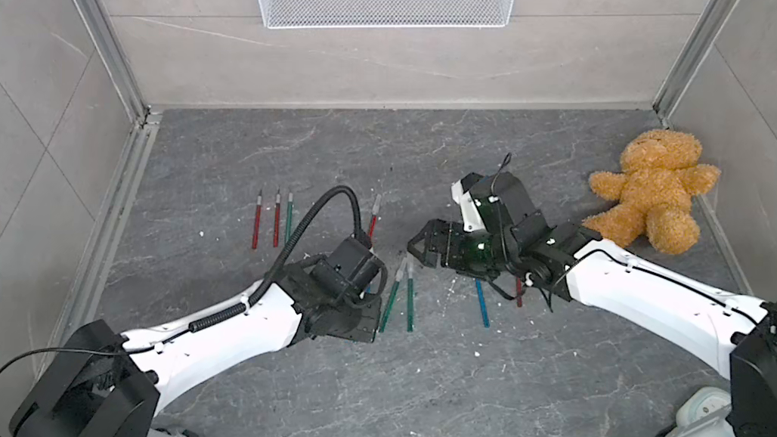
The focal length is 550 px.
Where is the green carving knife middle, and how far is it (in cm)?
(388, 308), 93.5 cm
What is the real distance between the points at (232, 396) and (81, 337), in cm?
45.0
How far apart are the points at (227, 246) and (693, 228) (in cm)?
79.7
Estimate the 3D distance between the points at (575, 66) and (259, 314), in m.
0.91
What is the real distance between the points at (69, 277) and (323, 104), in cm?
60.8
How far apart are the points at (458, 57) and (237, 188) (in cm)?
53.2
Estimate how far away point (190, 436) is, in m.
0.67
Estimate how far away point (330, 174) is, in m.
1.12
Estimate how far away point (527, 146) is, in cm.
117.1
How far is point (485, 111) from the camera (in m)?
1.23
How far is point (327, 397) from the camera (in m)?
0.84
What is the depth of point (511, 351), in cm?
88.8
